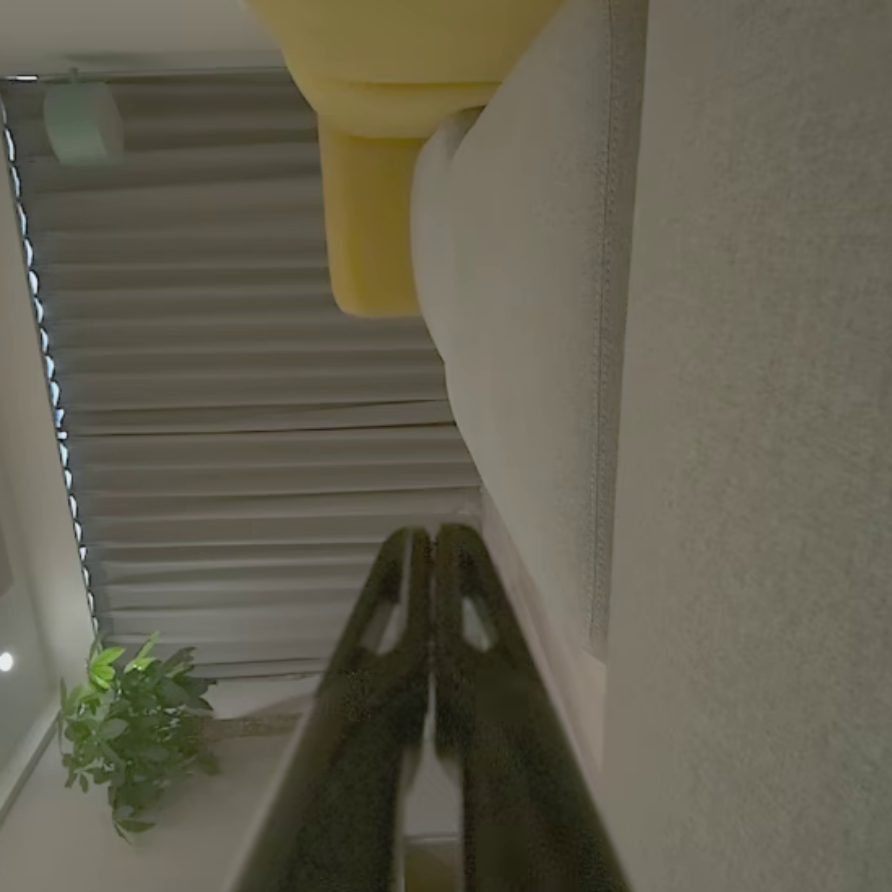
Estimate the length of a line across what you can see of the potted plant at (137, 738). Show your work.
True size ~ 74.5 cm
Endpoints: (129, 652), (146, 829)
Apparent size = sqrt((146 - 129)**2 + (829 - 652)**2) = 178 px
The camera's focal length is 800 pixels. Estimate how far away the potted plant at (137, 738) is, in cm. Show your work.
Distance = focal length * true size / apparent size = 800 * 74.5 / 178 = 334.8 cm
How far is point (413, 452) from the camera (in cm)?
390.8
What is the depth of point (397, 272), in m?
2.852
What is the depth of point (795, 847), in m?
0.214
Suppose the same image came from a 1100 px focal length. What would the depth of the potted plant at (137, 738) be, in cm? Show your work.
Distance = focal length * true size / apparent size = 1100 * 74.5 / 178 = 460.4 cm
